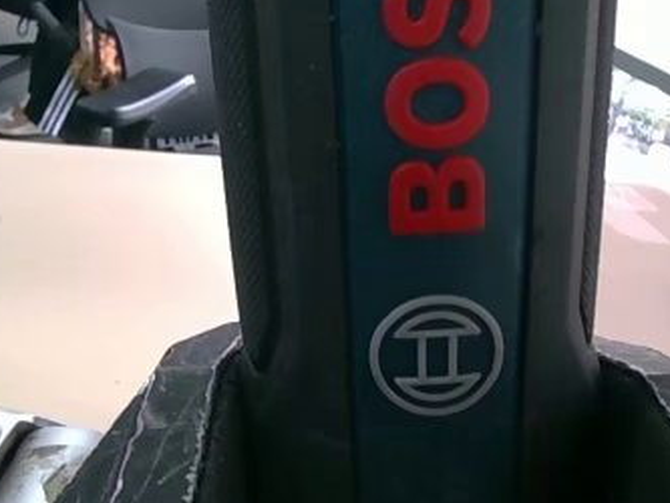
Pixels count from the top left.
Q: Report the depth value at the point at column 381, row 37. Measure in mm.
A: 61 millimetres.
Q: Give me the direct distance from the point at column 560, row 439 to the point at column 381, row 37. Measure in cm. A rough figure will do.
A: About 4 centimetres, straight-line.
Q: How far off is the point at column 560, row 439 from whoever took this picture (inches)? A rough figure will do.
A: Roughly 3 inches.
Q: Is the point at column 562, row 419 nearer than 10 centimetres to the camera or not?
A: Yes.
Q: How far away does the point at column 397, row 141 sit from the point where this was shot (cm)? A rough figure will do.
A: Its depth is about 6 centimetres.
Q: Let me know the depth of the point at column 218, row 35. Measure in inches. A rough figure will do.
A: 3 inches or so.
